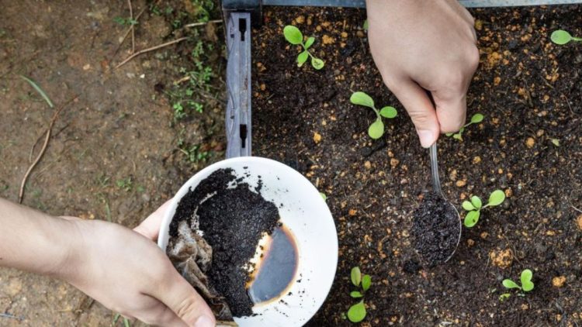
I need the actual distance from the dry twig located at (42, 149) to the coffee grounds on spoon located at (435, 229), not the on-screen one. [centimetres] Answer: About 37.6 cm apart.
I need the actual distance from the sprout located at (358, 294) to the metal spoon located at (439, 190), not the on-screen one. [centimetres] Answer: About 10.8 cm apart.
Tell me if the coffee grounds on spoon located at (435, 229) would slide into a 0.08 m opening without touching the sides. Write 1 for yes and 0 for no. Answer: 1
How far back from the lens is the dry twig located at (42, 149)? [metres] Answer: Maybe 0.846 m.
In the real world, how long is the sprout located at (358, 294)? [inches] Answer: Maybe 1.7 in.
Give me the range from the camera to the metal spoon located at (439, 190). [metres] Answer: Depth: 0.741 m.
